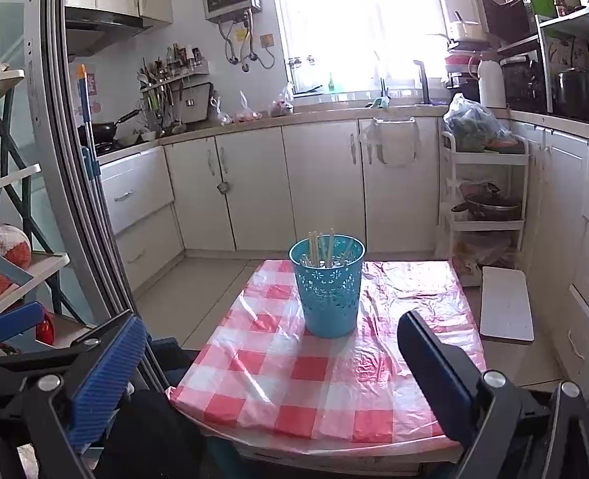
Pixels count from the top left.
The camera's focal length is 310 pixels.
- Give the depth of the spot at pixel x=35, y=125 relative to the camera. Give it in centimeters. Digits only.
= 41.9
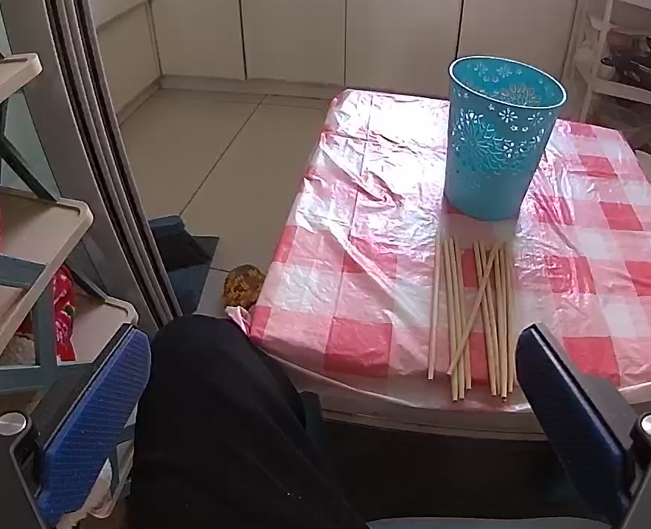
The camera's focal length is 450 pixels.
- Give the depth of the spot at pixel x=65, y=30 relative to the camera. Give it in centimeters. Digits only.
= 36.5
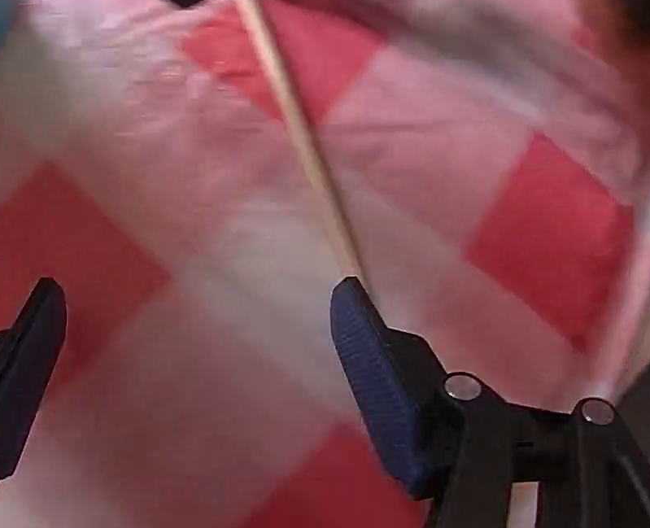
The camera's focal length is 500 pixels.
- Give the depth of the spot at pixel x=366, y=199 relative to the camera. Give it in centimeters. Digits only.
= 13.9
